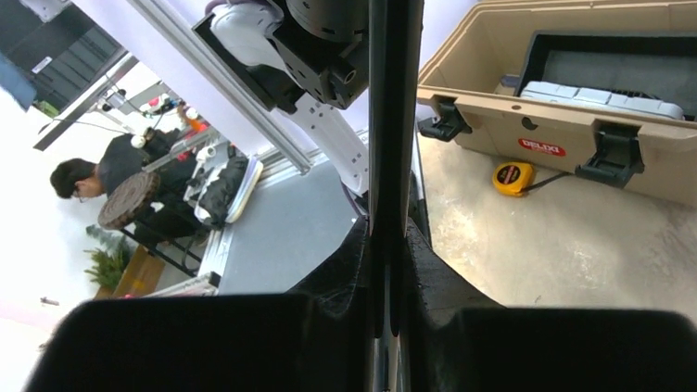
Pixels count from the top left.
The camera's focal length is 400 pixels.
Which way should the camera pan to push the yellow tape measure out of the frame as quickly as possible: left or right? left
Someone sees this photo reflected in a mirror. Which half, right or left, should they look at to find the yellow tape measure? left
